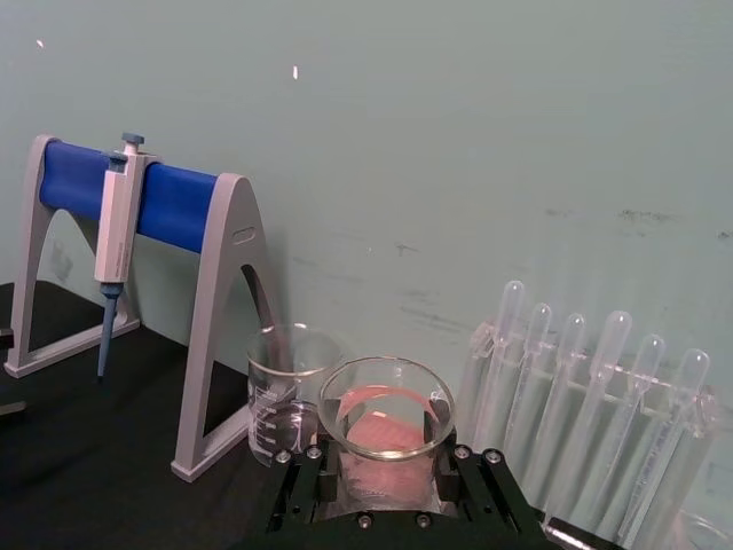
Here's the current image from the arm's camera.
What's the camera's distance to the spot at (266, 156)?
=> The depth of the spot at (266, 156) is 18.2 inches.
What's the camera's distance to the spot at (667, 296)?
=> The depth of the spot at (667, 296) is 12.5 inches.
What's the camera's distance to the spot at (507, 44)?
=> The depth of the spot at (507, 44) is 12.7 inches.
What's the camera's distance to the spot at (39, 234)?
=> The depth of the spot at (39, 234) is 19.9 inches.
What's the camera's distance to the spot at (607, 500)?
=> The depth of the spot at (607, 500) is 15.1 inches.
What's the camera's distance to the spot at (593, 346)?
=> The depth of the spot at (593, 346) is 13.8 inches.
